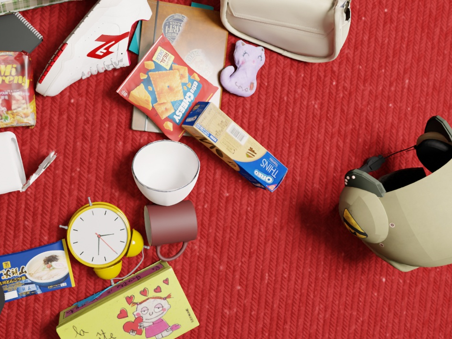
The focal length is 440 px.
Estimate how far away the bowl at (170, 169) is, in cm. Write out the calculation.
Edges: (131, 169), (199, 169)
Real size ≈ 11.9 cm
Size in pixels = 199 − 131 = 68 px
Depth = focal length × real size ÷ size in pixels = 440 × 11.9 ÷ 68 = 77.0 cm
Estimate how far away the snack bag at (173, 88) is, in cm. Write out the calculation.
Edges: (149, 49), (209, 102)
Real size ≈ 14.0 cm
Size in pixels = √((209 − 149)² + (102 − 49)²) = 80 px
Depth = focal length × real size ÷ size in pixels = 440 × 14.0 ÷ 80 = 77.0 cm
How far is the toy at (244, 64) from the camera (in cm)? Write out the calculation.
Edges: (250, 44), (234, 94)
Real size ≈ 9.7 cm
Size in pixels = √((250 − 234)² + (94 − 44)²) = 52 px
Depth = focal length × real size ÷ size in pixels = 440 × 9.7 ÷ 52 = 82.1 cm
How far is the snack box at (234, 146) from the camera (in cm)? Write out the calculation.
Edges: (191, 110), (281, 182)
Real size ≈ 20.8 cm
Size in pixels = √((281 − 191)² + (182 − 110)²) = 115 px
Depth = focal length × real size ÷ size in pixels = 440 × 20.8 ÷ 115 = 79.6 cm
